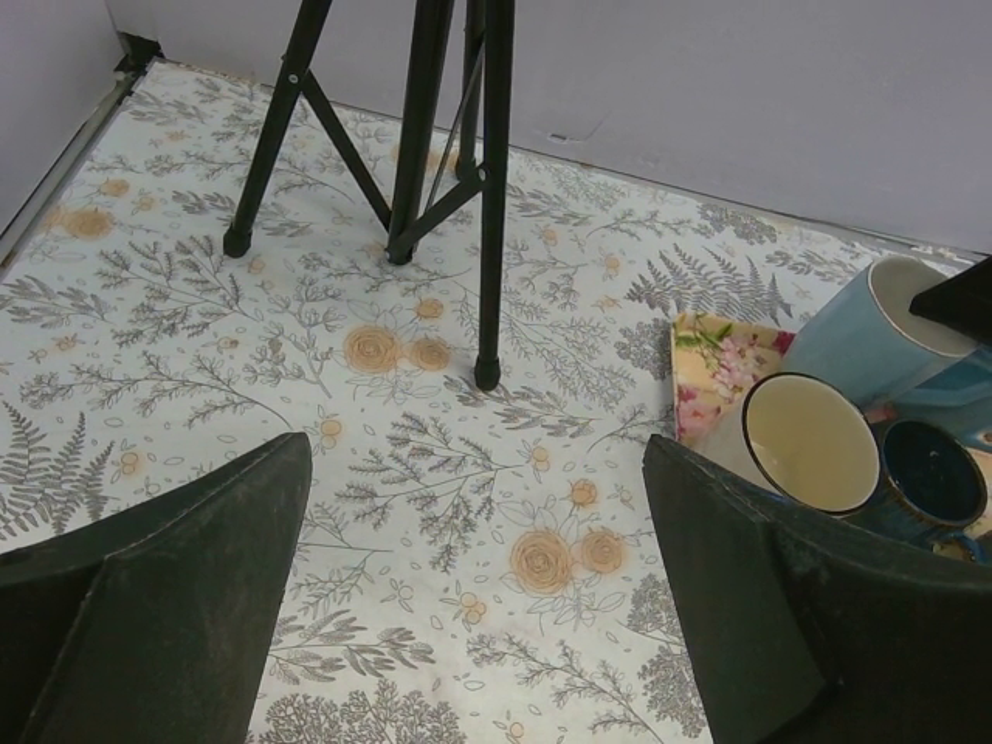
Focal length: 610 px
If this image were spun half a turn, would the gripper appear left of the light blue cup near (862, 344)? no
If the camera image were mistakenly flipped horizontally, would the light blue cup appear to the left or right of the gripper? left
